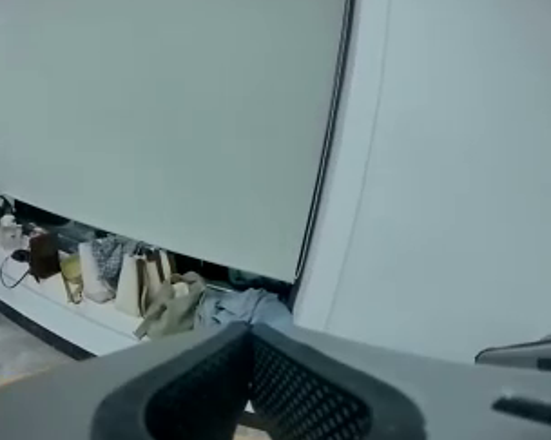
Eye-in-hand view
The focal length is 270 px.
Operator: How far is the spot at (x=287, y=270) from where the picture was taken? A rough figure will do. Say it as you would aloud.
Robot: one hundred thirteen centimetres
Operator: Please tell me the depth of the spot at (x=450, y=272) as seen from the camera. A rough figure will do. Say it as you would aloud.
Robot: eighty-eight centimetres
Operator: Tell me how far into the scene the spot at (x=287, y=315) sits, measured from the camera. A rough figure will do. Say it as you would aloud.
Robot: one hundred twelve centimetres
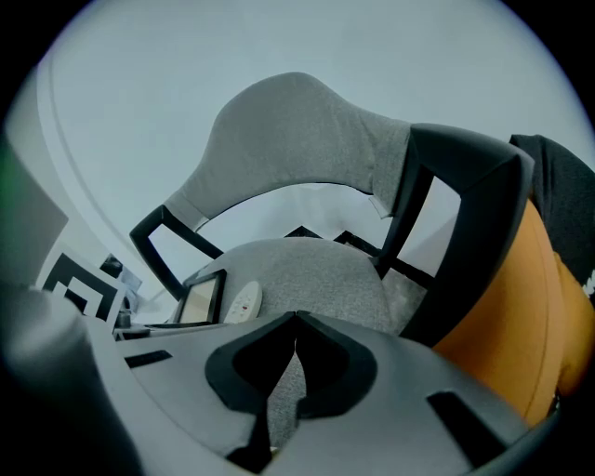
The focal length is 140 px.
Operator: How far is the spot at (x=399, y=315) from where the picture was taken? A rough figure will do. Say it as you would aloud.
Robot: forty-seven centimetres
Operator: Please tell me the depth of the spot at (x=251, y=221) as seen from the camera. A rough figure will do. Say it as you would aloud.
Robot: seventy-three centimetres
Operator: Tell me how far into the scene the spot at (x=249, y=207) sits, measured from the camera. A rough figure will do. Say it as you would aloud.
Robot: seventy centimetres
